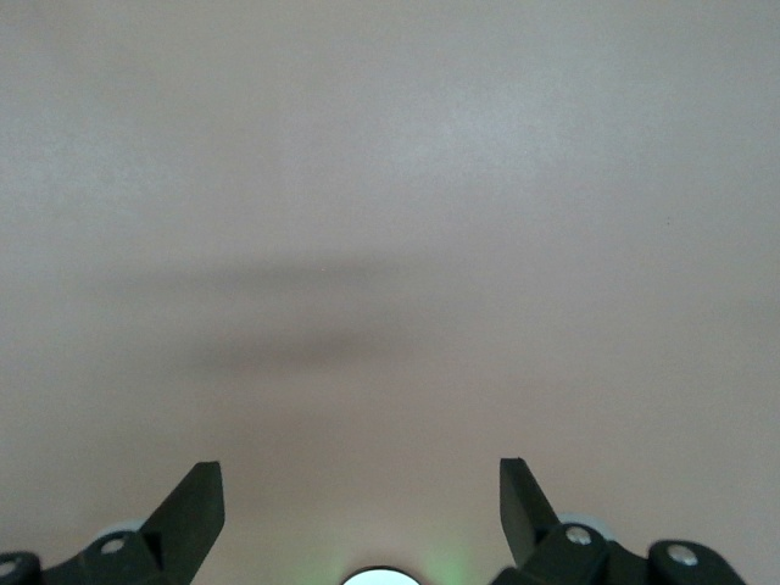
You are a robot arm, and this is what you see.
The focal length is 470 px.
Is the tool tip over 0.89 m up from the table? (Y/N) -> N
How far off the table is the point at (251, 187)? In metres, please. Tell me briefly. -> It's 0.000 m up.
